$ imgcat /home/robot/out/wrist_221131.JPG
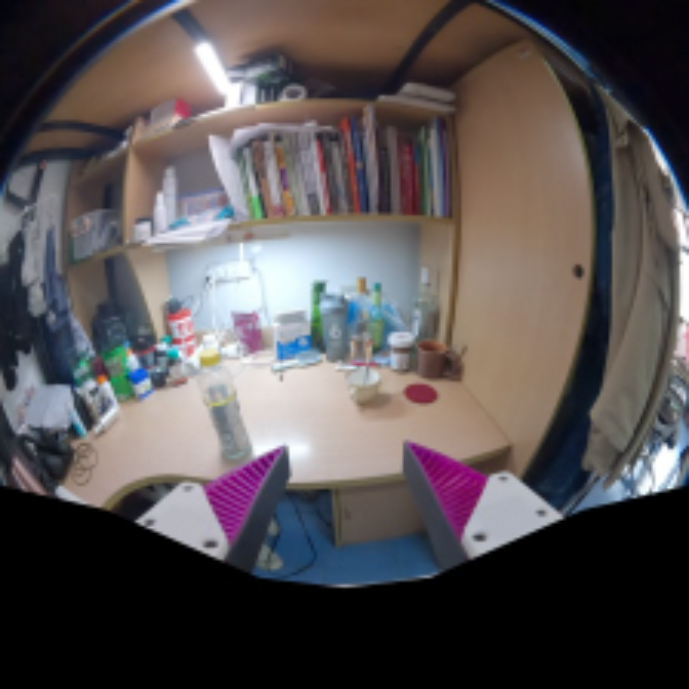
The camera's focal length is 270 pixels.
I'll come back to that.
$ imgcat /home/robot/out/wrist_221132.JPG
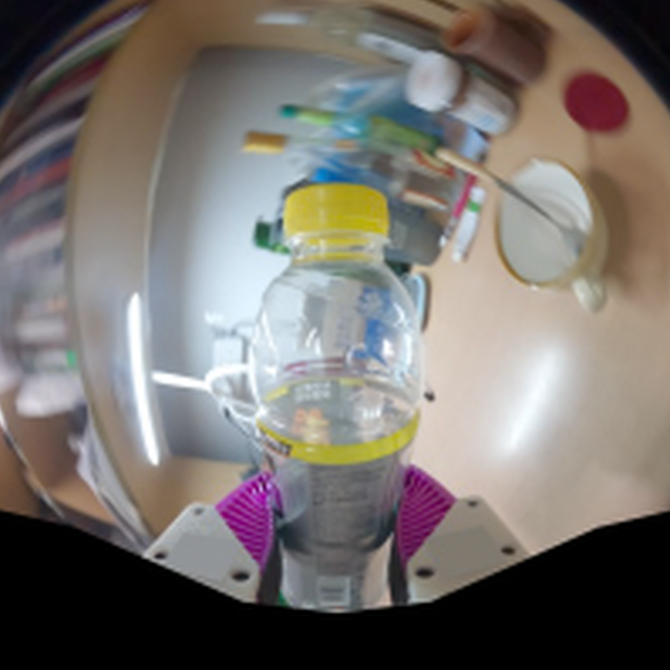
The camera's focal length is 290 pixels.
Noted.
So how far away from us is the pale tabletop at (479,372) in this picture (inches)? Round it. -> 12 in.
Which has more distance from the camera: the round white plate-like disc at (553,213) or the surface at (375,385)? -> The round white plate-like disc at (553,213).
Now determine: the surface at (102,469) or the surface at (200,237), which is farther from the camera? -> The surface at (200,237).
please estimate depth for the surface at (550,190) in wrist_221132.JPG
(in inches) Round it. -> 6 in.
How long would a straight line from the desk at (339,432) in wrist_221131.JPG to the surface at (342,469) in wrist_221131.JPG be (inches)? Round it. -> 5 in.
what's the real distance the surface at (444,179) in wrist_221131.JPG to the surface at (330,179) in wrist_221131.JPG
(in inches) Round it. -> 13 in.
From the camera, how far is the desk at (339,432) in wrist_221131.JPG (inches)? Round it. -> 24 in.
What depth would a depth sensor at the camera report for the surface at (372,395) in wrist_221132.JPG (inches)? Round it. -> 3 in.
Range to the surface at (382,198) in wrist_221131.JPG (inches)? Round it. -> 26 in.
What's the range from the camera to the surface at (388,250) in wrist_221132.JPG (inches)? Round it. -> 15 in.
